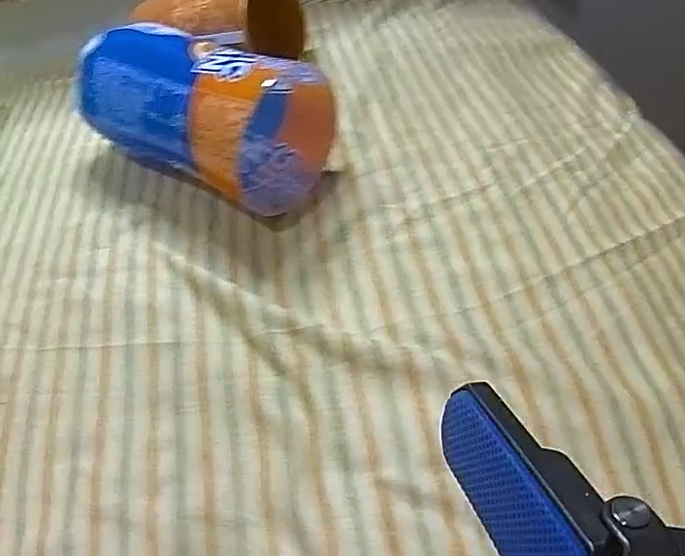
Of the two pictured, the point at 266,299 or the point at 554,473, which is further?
the point at 266,299

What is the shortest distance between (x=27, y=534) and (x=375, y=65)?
0.916ft

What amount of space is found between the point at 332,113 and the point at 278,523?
6.59 inches

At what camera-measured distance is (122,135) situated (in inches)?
9.84

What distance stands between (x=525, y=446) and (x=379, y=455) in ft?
0.29

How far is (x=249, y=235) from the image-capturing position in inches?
9.64

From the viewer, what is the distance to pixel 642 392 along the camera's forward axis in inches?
7.25

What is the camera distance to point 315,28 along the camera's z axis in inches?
13.81

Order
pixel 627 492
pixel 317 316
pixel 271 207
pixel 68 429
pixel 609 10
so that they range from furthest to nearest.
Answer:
1. pixel 609 10
2. pixel 271 207
3. pixel 317 316
4. pixel 68 429
5. pixel 627 492

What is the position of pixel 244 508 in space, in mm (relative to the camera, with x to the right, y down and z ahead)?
(-26, 70, 169)

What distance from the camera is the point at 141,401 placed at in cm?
19.4

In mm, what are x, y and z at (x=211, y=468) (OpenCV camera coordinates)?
(-39, 60, 178)

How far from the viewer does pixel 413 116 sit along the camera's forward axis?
0.29 metres

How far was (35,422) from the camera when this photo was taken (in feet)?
0.61

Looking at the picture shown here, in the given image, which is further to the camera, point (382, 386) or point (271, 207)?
point (271, 207)

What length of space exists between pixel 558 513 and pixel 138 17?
31.2cm

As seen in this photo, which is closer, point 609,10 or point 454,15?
point 454,15

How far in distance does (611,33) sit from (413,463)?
478 mm

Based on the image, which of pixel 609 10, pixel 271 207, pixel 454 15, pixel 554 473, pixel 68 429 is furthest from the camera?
pixel 609 10

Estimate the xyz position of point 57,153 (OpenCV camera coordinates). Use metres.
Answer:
(-0.154, -0.067, 0.294)

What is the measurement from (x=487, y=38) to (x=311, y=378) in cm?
24.2

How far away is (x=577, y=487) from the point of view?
0.09 metres

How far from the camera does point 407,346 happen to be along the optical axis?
7.97 inches
